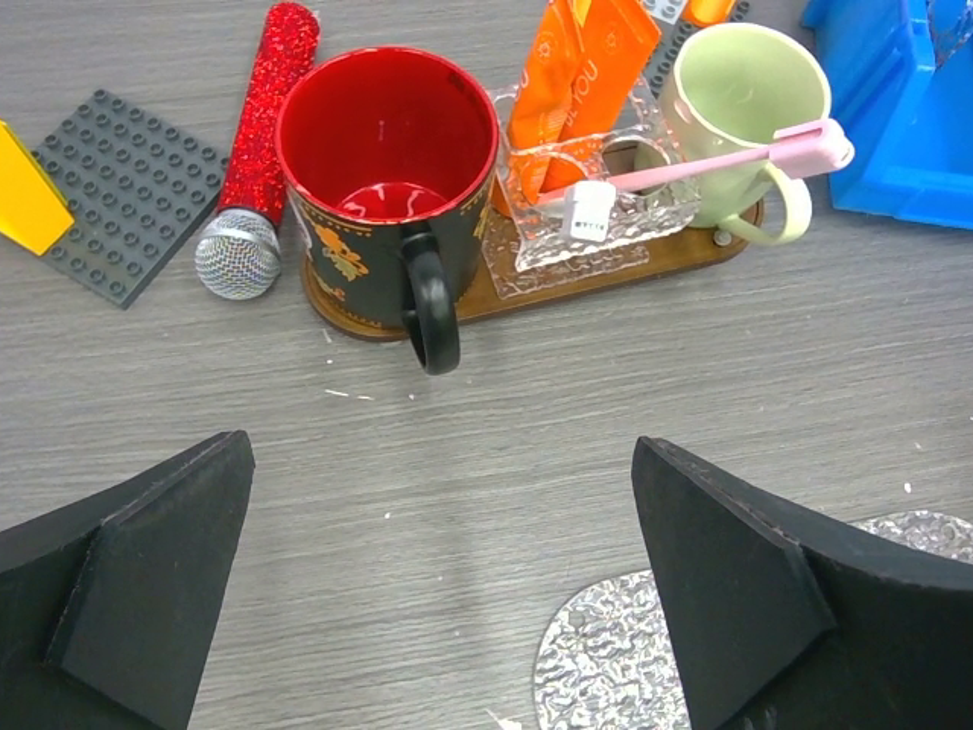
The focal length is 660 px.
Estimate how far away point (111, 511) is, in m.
0.10
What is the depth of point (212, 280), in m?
0.39
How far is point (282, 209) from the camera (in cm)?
41.6
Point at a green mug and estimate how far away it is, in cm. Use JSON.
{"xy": [735, 92], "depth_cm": 40.3}
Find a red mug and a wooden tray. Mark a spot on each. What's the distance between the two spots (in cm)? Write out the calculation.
Red mug: pixel (394, 152), depth ≈ 38.5 cm
Wooden tray: pixel (537, 292), depth ≈ 40.2 cm
Offset across the image ≈ 11.7 cm
Depth offset = 40.2 - 38.5 = 1.7 cm
Total distance = √(offset across the image² + depth offset²) = √(11.7² + 1.7²) = 11.8 cm
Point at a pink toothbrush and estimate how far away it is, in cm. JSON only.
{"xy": [808, 149], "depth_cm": 27.2}
